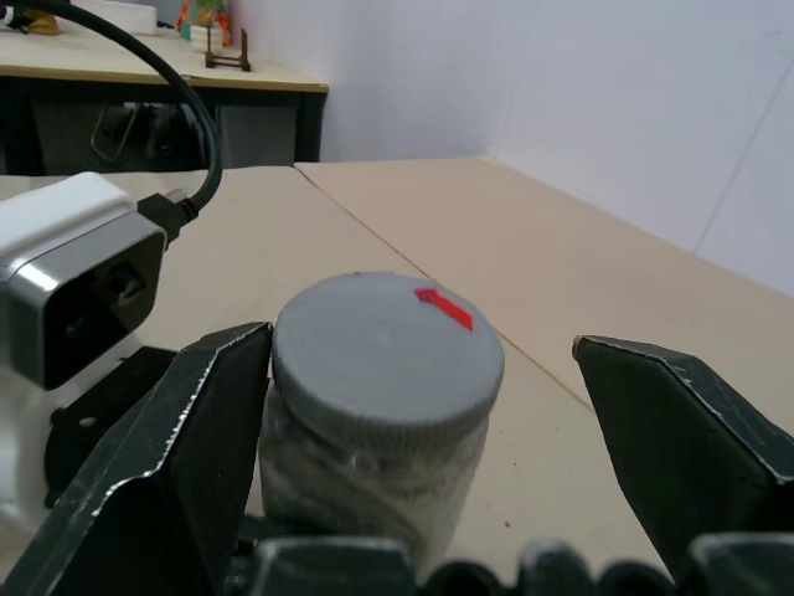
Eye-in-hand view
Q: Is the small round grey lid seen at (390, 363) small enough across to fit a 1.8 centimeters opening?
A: no
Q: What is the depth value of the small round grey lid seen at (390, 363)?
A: 9.2 centimeters
